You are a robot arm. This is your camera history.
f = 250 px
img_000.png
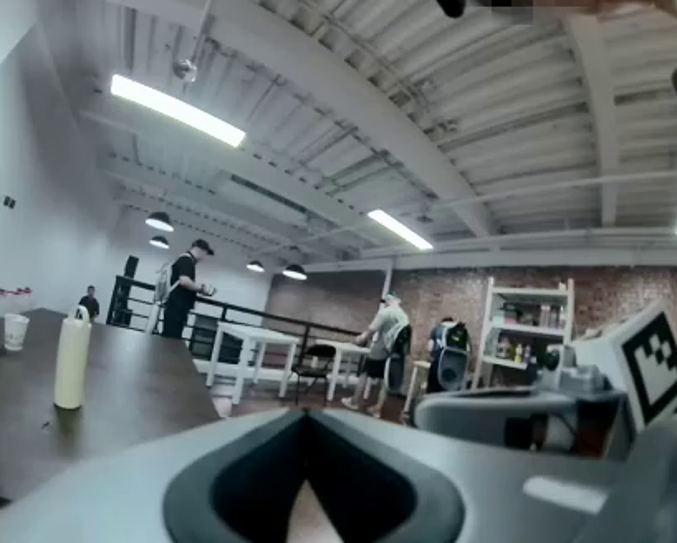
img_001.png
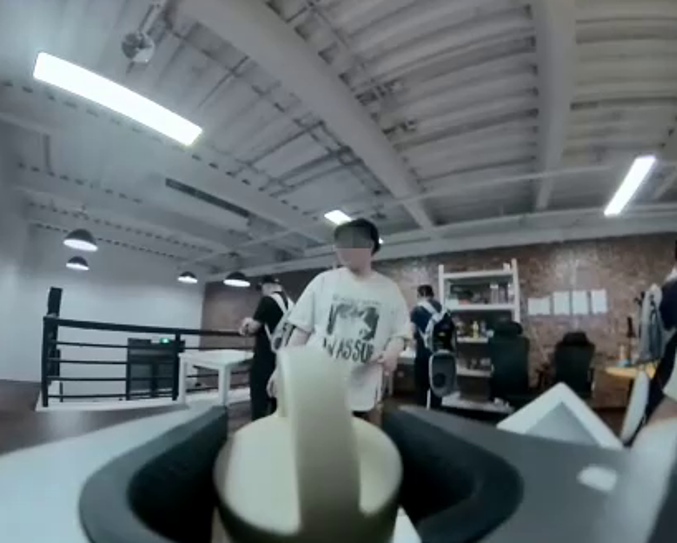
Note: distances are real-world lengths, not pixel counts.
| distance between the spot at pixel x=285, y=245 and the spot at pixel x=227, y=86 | 335 cm |
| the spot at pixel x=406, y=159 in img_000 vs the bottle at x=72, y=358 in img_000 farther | the spot at pixel x=406, y=159 in img_000 |
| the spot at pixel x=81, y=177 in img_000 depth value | 241 cm |
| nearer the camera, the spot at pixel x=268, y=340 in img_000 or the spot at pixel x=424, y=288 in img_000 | the spot at pixel x=268, y=340 in img_000 |
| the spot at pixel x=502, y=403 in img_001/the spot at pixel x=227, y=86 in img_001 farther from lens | the spot at pixel x=502, y=403 in img_001 |
